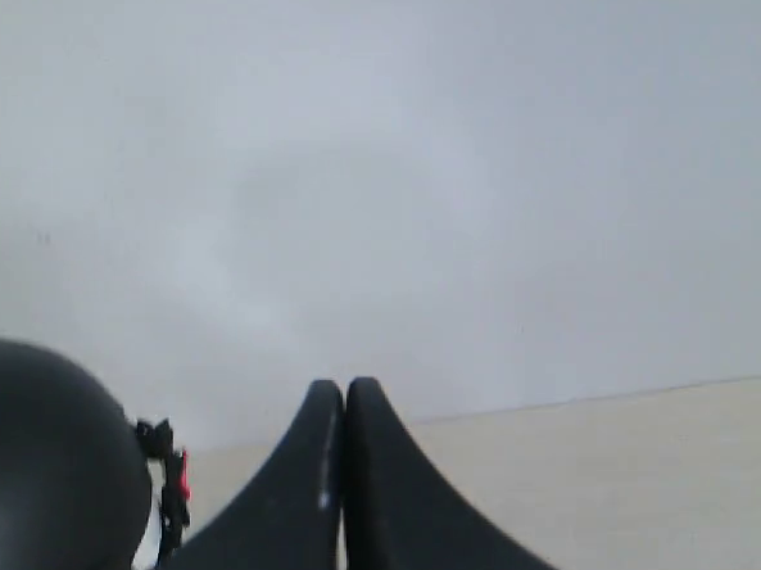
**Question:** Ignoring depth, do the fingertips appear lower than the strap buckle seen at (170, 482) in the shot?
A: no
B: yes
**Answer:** A

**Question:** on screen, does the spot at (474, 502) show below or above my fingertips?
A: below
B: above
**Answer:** A

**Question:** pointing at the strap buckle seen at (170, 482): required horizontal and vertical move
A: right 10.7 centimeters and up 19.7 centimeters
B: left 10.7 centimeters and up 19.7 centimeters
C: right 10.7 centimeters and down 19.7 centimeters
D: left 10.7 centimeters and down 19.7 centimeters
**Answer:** D

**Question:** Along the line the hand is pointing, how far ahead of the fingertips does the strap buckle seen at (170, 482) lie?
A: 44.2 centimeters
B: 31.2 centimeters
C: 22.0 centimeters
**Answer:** C

